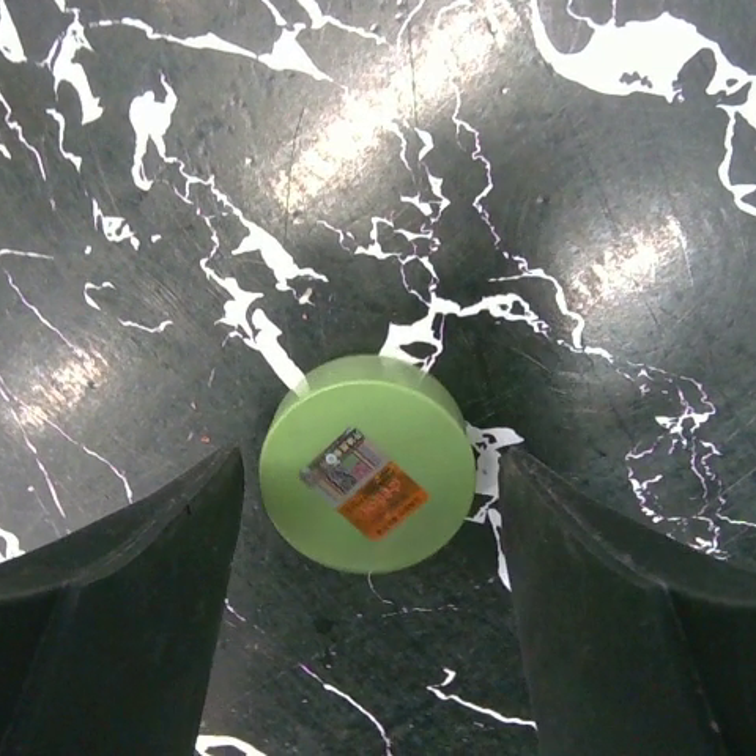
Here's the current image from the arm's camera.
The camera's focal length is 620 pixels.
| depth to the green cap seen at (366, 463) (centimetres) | 13.4 |
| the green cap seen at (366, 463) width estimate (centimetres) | 4.6 |
